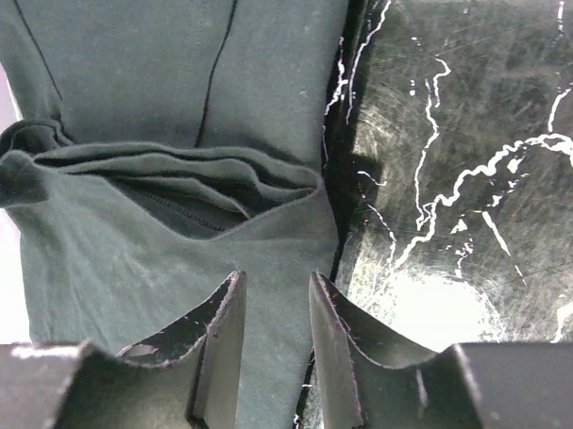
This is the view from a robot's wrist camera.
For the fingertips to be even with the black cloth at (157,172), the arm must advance 2.4 in.
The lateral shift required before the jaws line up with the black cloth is 2.4 in left.
